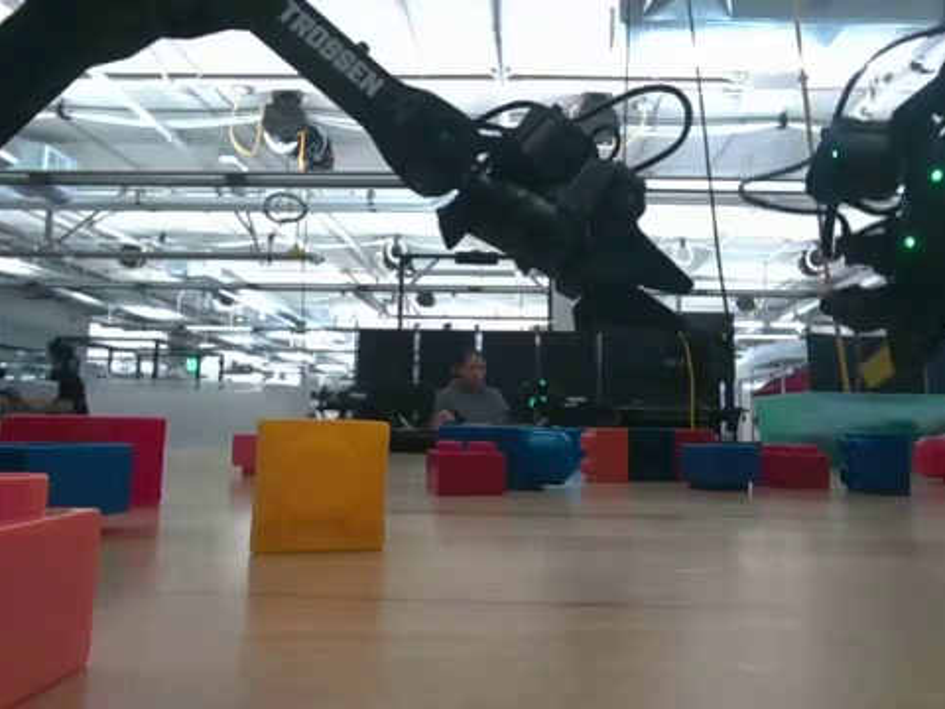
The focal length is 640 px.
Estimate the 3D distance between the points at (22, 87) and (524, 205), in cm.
34.7
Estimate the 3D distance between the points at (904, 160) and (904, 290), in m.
0.108
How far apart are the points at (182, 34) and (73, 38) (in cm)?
9.2
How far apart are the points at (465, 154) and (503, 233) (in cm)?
6.7
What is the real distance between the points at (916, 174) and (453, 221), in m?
0.370
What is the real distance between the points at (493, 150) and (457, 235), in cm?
7.9
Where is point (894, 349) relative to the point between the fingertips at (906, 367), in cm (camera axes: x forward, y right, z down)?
-1.1, -1.8, -1.7
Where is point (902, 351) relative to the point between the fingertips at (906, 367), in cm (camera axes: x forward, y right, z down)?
-2.1, -1.6, -1.5
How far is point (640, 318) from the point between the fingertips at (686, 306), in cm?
4.7
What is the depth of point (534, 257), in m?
0.508
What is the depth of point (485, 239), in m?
0.537
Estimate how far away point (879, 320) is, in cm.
52.0
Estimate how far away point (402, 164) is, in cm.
53.0
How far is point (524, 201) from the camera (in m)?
0.513
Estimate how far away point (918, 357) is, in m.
0.597
